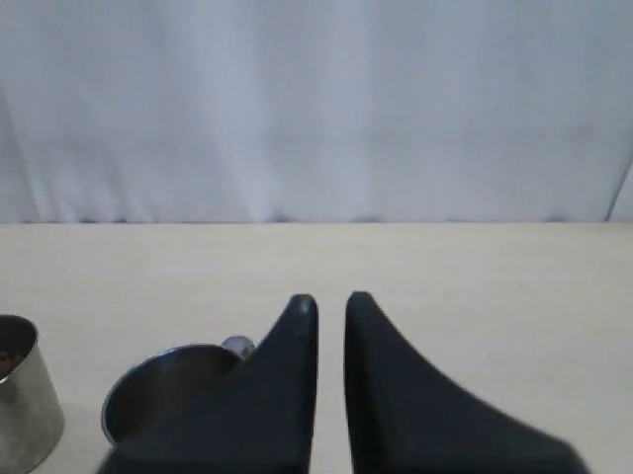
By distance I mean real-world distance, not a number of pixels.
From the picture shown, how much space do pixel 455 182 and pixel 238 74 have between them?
295 millimetres

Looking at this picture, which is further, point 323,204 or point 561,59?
point 323,204

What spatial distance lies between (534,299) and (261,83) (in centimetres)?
37.7

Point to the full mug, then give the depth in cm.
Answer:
(18, 386), 31.8 cm

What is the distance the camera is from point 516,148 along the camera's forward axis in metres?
0.59

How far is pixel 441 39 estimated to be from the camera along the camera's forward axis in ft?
1.73

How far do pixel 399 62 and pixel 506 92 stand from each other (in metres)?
0.13

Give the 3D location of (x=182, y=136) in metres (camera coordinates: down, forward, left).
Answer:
(-0.098, 0.597, 0.163)

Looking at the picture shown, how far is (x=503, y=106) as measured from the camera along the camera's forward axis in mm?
563

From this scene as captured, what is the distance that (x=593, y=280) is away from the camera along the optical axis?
532mm

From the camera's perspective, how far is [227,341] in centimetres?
35.3

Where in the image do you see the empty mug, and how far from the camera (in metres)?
[173, 379], 0.333 metres

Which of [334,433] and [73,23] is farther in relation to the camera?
[73,23]

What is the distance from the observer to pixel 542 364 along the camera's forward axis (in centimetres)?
42.4

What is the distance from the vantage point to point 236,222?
2.163ft

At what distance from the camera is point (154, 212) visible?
65.3 centimetres

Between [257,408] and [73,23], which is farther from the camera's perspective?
[73,23]

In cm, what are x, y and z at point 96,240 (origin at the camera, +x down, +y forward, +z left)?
(3.1, 63.5, 28.4)

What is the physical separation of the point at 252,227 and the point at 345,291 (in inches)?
7.51
